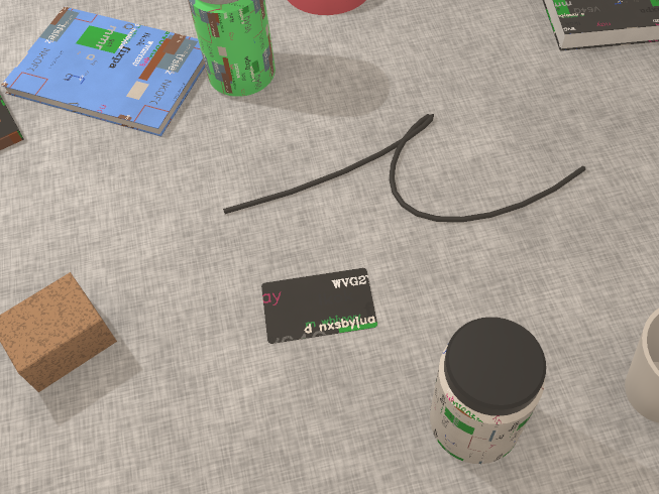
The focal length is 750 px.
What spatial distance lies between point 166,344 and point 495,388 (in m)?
0.27

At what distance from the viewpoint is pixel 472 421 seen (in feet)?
1.47

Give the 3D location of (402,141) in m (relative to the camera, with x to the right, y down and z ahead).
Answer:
(0.065, -0.094, 0.668)

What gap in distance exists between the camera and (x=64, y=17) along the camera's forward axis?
76.5 cm

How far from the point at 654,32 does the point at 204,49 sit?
42.8 centimetres

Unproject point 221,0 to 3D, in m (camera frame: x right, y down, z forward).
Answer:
(-0.088, -0.202, 0.612)

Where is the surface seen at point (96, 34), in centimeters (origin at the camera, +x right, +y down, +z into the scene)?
(-23.3, -21.3, 75.0)

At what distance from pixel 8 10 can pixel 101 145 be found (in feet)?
0.75

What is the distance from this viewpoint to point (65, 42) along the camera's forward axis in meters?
0.75

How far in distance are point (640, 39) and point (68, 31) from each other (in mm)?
566

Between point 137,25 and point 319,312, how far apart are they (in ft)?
1.22

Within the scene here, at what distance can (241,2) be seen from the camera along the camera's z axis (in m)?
0.62

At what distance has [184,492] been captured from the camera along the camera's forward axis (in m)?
0.52

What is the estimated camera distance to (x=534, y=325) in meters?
0.57

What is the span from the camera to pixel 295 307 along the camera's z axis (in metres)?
0.59

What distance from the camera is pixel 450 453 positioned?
515 mm

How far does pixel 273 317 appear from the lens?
1.924 ft
